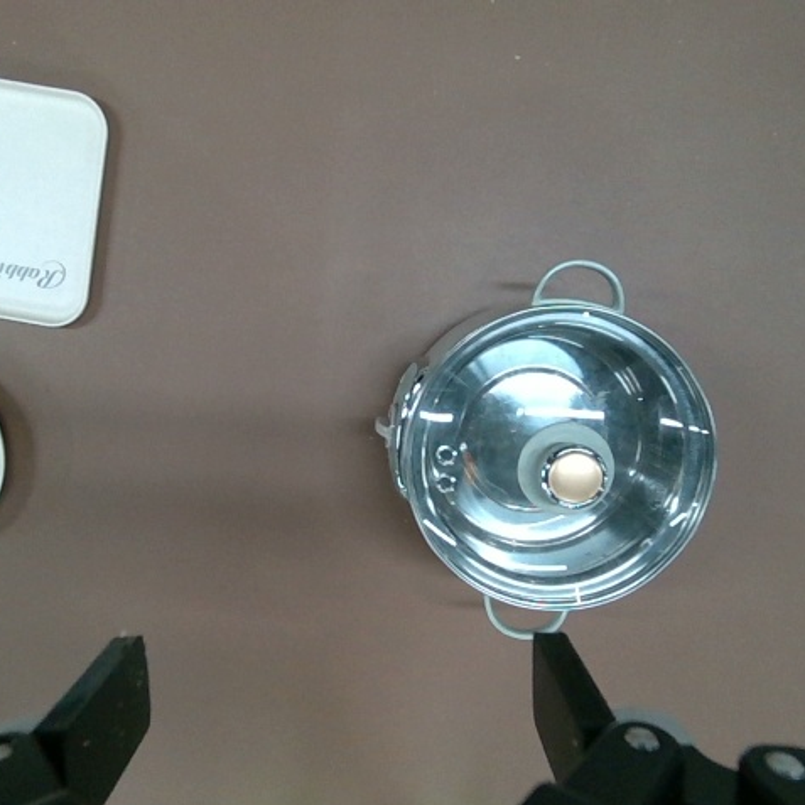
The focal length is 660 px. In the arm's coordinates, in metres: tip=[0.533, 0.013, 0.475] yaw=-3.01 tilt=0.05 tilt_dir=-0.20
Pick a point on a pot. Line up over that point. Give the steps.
Pot: at (545, 434)
Going straight down, the gripper lands at: (388, 433)
Gap right in the picture ≈ 0.118 m
Gap up in the picture ≈ 0.007 m
Picture right, in the arm's axes = (cos(yaw), sin(yaw)) = (cos(-3.01), sin(-3.01)) = (-0.991, -0.131)
Picture up, in the arm's axes = (-sin(yaw), cos(yaw)) = (0.131, -0.991)
Move = gap right × picture right + gap up × picture up = 0.118 × (-0.991, -0.131) + 0.007 × (0.131, -0.991) = (-0.116, -0.022) m
Goal = tip + move = (0.533, 0.013) + (-0.116, -0.022) = (0.417, -0.009) m
Length of the move = √((-0.116)² + (-0.022)²) = 0.118 m
Lined up already (within 0.02 m)? 0.118 ≥ 0.02, so no
